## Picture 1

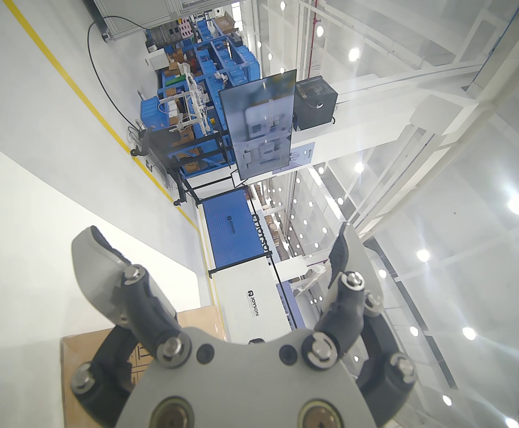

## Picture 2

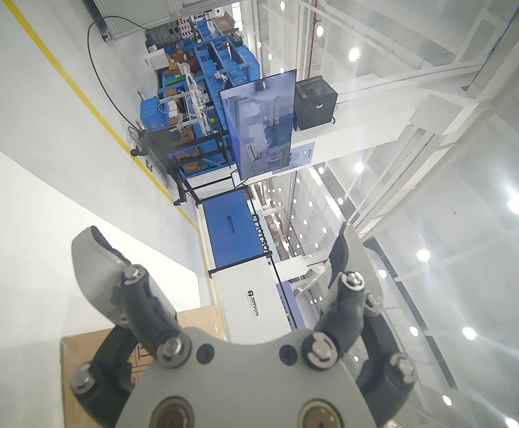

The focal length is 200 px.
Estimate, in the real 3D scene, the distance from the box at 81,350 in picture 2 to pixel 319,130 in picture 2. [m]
3.92
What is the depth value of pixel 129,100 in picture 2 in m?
2.31
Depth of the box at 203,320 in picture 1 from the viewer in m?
0.41
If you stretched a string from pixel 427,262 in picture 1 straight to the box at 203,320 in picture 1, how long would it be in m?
6.37
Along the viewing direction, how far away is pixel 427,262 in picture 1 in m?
4.67
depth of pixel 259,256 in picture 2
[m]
3.42
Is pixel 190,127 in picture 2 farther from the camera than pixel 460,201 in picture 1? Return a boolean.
False
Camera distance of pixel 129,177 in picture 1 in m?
1.84
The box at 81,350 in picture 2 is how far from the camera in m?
0.24
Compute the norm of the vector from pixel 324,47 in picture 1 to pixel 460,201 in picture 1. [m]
4.62
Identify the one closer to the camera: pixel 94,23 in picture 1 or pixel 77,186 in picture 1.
pixel 77,186 in picture 1
